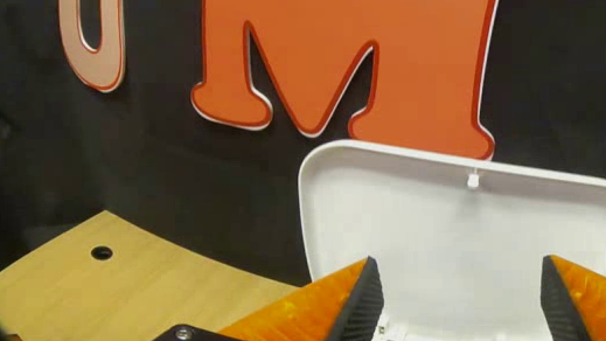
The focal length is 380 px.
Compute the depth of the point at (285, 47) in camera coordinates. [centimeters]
That's 33.6 centimeters.
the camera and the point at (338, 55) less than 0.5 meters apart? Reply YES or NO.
YES.
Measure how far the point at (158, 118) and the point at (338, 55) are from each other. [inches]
Around 11.1 inches.
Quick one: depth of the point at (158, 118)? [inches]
18.7 inches or so.
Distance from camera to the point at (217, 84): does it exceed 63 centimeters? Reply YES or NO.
NO.
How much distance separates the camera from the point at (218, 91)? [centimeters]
Estimated at 40.1 centimeters.
